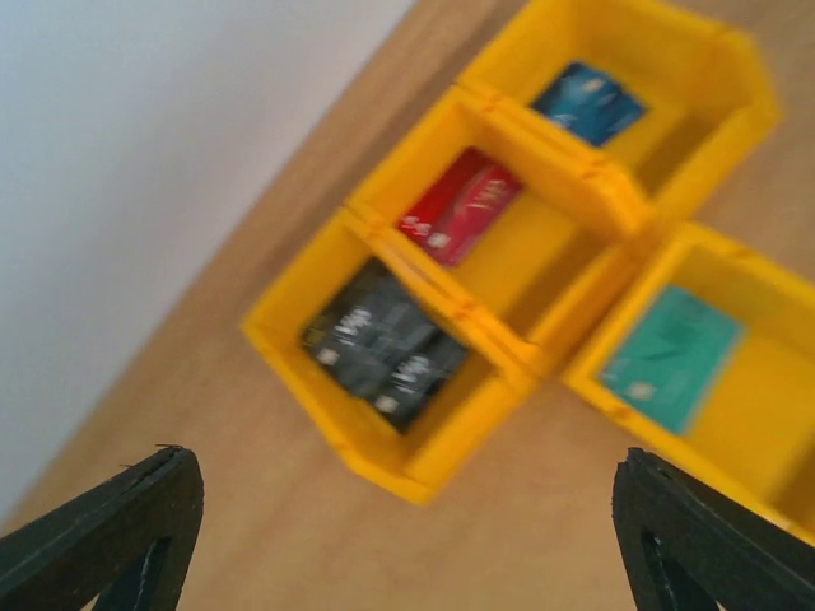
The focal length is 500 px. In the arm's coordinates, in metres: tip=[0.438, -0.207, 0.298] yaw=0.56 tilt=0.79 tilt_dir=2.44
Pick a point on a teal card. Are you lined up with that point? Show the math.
Teal card: pixel (671, 357)
Going straight down, the gripper lands at: (526, 460)
Offset right in the image ≈ 0.101 m
Offset up in the image ≈ 0.069 m
Image right, in the arm's axes = (cos(yaw), sin(yaw)) = (cos(0.56), sin(0.56)) = (0.847, 0.531)
Image up, in the arm's axes = (-sin(yaw), cos(yaw)) = (-0.531, 0.847)
Move = offset right * image right + offset up * image up = 0.101 * (0.847, 0.531) + 0.069 * (-0.531, 0.847) = (0.049, 0.112) m
New position = tip + move = (0.438, -0.207) + (0.049, 0.112) = (0.487, -0.095) m
Distance to move = sqrt(0.049^2 + 0.112^2) = 0.122 m
Lined up (within 0.02 m)? 0.122 >= 0.02, so no
